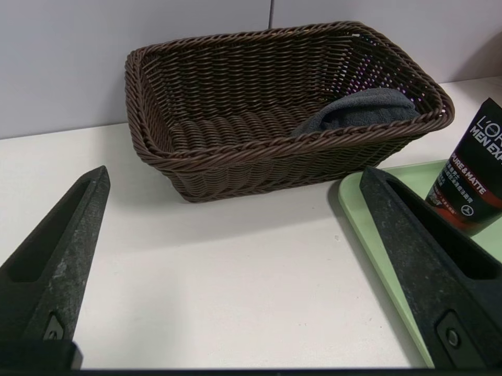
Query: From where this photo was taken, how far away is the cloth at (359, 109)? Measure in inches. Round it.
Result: 13
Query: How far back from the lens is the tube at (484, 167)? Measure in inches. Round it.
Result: 10
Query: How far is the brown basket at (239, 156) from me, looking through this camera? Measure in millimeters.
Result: 272
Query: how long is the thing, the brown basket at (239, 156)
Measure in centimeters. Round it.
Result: 30
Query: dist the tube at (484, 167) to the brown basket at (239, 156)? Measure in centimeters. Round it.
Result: 19
